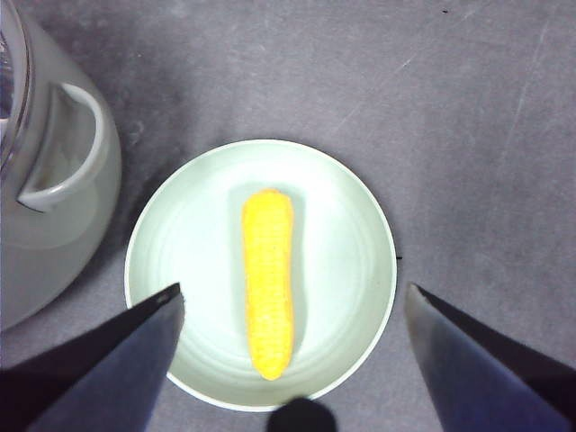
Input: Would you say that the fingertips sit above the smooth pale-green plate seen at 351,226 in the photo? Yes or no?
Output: No
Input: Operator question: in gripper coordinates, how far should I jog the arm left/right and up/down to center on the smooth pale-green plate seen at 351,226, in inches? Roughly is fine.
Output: 2 in right / 2 in down
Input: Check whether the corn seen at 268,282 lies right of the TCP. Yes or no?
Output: No
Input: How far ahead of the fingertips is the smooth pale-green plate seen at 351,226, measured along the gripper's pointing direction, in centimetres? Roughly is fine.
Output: 19 cm
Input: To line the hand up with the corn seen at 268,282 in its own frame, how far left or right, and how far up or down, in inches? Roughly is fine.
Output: 1 in left / 3 in down
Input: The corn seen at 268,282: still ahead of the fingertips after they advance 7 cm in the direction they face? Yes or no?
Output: Yes
